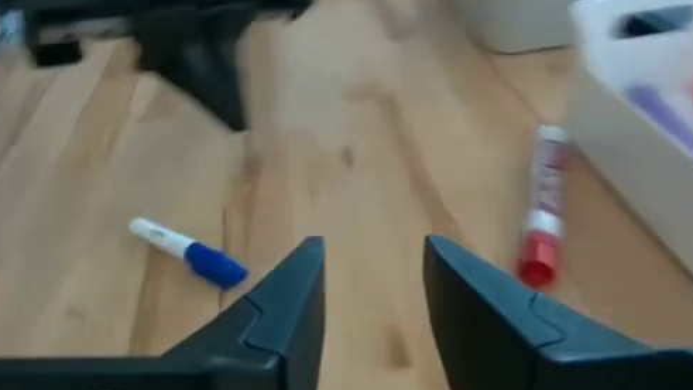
If a marble started at the red-and-white marker at pixel (541, 250) and rolled straight toward the left edge of the photo, would it cross the photo's centre line?
Answer: yes
Facing the camera, which way do I nudge the purple marker at pixel (647, 92) so it gets nearer the blue-capped white marker at pixel (208, 262), my left or right?
Answer: right
Would the claim 'the purple marker at pixel (647, 92) sits to the left of the blue-capped white marker at pixel (208, 262) from the camera's view' be accurate?
Answer: no
Suppose you tipped the photo onto its side so its top edge faced right. Which of the purple marker at pixel (647, 92) or the blue-capped white marker at pixel (208, 262) would sit nearer the right edge?
Answer: the purple marker
Cutting away the image from the top down, is the purple marker at pixel (647, 92) gone before the red-and-white marker at pixel (541, 250)?
Answer: yes
